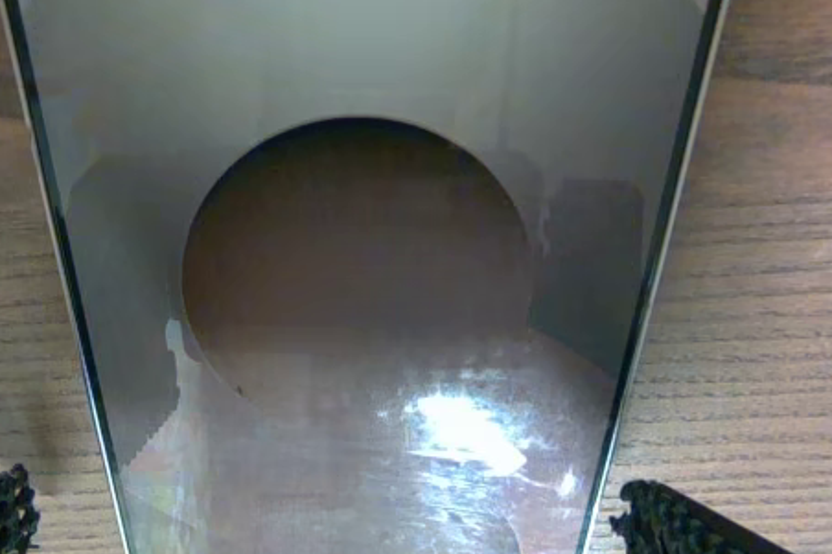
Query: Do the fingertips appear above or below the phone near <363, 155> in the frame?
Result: below
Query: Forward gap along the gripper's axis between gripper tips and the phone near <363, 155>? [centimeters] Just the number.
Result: 0.6
